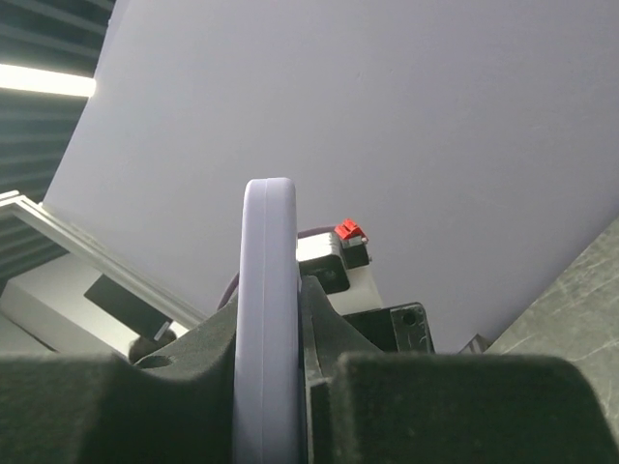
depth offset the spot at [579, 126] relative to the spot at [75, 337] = -98 inches.
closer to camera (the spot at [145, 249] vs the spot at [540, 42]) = The spot at [540, 42].
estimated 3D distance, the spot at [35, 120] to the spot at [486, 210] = 117 inches.
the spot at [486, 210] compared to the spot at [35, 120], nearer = The spot at [486, 210].
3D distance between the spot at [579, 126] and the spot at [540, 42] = 6 inches.
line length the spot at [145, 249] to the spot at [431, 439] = 35 inches.
